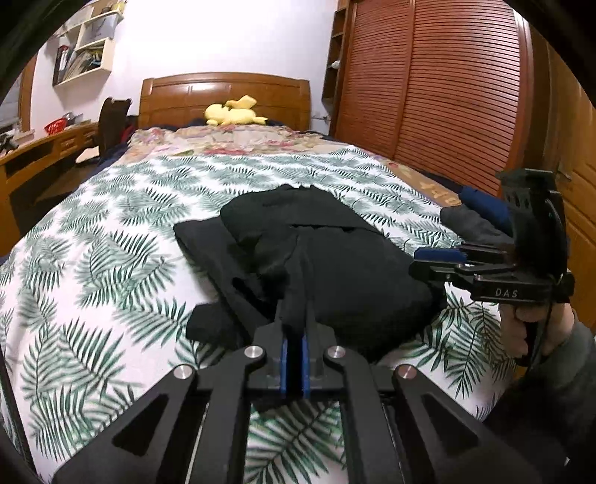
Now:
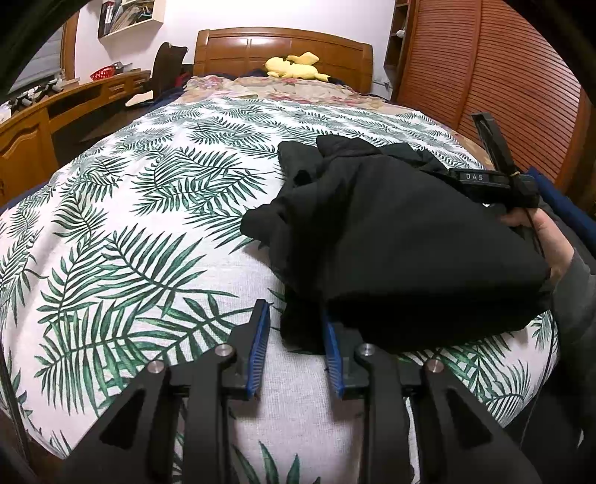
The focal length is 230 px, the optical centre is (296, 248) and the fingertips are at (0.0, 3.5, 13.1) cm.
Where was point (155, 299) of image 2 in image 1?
[95, 387]
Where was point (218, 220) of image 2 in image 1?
[136, 315]
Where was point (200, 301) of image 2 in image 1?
[123, 390]
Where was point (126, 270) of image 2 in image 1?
[75, 361]
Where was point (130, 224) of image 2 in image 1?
[74, 318]
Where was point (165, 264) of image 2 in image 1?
[99, 358]
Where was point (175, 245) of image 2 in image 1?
[105, 341]
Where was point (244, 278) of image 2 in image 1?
[151, 372]
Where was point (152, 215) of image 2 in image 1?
[89, 309]
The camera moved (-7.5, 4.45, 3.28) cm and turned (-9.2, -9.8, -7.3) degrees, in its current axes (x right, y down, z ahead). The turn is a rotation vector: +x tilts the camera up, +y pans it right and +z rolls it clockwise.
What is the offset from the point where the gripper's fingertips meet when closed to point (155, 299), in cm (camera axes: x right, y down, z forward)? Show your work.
Match in image 1: (95, 387)
Lens distortion: too large to triangulate
Depth by eye ~ 12.2 cm
Right of the camera ~ -8.8 cm
Down from the camera ~ 3.3 cm
From the fingertips = (right, down, depth) - fingertips = (-8.8, 3.3, 12.2) - (0.0, 3.5, 13.1) = (-8.8, -0.2, -0.9) cm
Between the fingers? no
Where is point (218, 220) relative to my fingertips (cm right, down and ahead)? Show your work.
Match in image 1: (136, 315)
Lens distortion: too large to triangulate
Depth by eye ~ 20.3 cm
Right of the camera ~ -7.2 cm
Down from the camera ~ -2.5 cm
From the fingertips = (right, down, depth) - fingertips = (-7.2, -2.5, 20.3) - (0.0, 3.5, 13.1) = (-7.2, -6.0, 7.2) cm
Between the fingers? no
